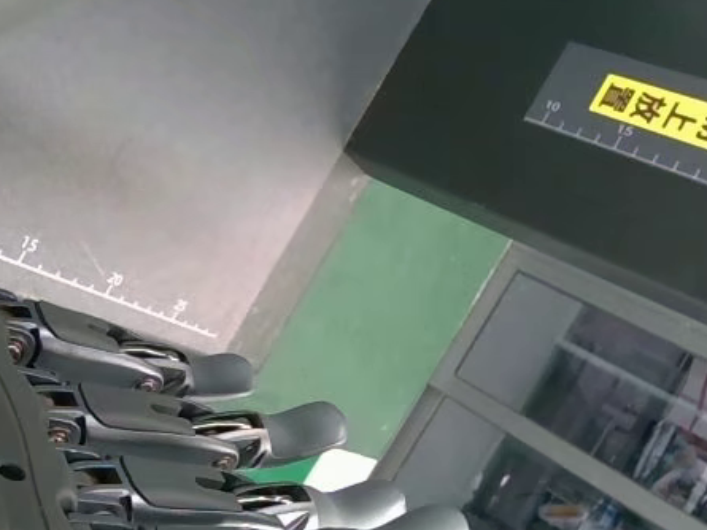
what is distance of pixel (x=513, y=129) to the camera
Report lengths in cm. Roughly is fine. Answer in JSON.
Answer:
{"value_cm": 34}
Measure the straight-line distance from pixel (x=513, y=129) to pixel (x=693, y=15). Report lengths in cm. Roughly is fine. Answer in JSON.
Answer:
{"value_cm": 9}
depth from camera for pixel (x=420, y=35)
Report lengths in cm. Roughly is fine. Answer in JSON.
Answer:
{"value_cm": 38}
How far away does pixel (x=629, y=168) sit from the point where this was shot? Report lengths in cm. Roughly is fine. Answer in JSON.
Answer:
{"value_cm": 31}
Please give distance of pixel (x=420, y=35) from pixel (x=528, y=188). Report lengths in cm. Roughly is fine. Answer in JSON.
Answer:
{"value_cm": 11}
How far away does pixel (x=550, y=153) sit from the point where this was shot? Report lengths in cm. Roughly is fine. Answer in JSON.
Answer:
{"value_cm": 33}
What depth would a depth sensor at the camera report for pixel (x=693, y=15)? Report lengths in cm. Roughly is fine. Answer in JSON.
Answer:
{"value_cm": 32}
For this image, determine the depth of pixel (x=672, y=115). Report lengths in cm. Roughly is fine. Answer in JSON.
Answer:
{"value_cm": 31}
